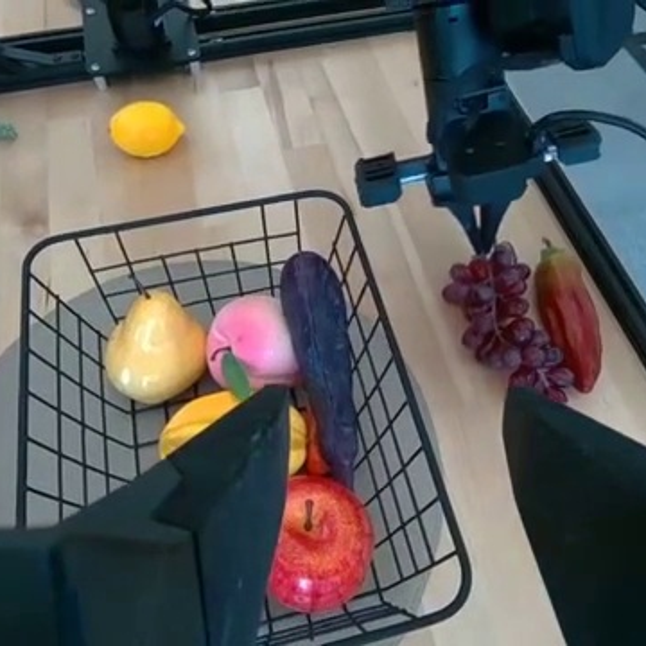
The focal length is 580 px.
Input: Swiping on a touchscreen showing this image from the yellow fruit at (146, 128) straight over to the pink peach, would the swipe go right or left?
Output: right
Input: If the yellow fruit at (146, 128) and the red apple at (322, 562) swapped places, which one would move rightward in the picture, the yellow fruit at (146, 128) or the red apple?
Output: the yellow fruit
Input: If your eyes travel up the frame, which of the yellow fruit at (146, 128) or the red apple is the final one they meet?
Output: the yellow fruit
